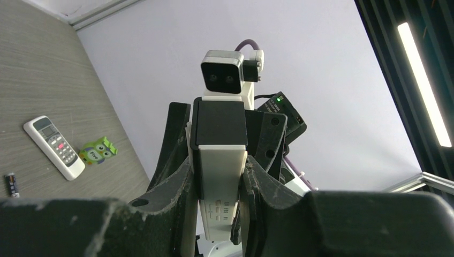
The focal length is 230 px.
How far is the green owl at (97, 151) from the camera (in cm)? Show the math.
Real size ≈ 5.2 cm
Edges: (92, 142), (103, 161)
Size in pixels = √((103 − 92)² + (161 − 142)²) = 22 px
Distance = focal length × real size / size in pixels = 230 × 5.2 / 22 = 54.4 cm
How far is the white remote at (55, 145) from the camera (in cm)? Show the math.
Real size ≈ 13.2 cm
Edges: (32, 119), (79, 174)
Size in pixels = √((79 − 32)² + (174 − 119)²) = 72 px
Distance = focal length × real size / size in pixels = 230 × 13.2 / 72 = 42.2 cm
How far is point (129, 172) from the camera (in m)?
0.70
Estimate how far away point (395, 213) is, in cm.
3.3
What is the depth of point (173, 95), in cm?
82.8
